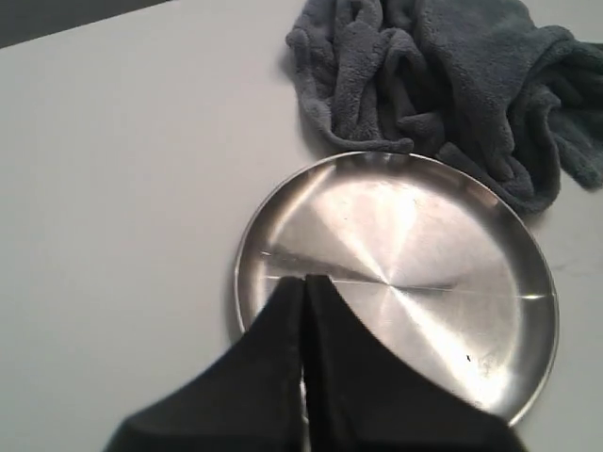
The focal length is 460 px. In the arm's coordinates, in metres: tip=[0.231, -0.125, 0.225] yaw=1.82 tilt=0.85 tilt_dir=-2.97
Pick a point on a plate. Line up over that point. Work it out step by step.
Plate: pixel (471, 283)
Spot straight below the gripper: (274, 410)
Offset right in the picture ~ 0.163 m
Offset up in the picture ~ 0.098 m
Picture right, in the arm's axes = (cos(yaw), sin(yaw)) = (cos(1.82), sin(1.82)) = (-0.247, 0.969)
Picture up, in the arm's axes = (-sin(yaw), cos(yaw)) = (-0.969, -0.247)
Move = offset right * picture right + offset up * picture up = 0.163 * (-0.247, 0.969) + 0.098 * (-0.969, -0.247) = (-0.135, 0.134) m
New position = tip + move = (0.231, -0.125) + (-0.135, 0.134) = (0.096, 0.009) m
Distance to move = sqrt((-0.135)**2 + 0.134**2) = 0.190 m
Lined up before moving (within 0.02 m)? 0.190 >= 0.02, so no
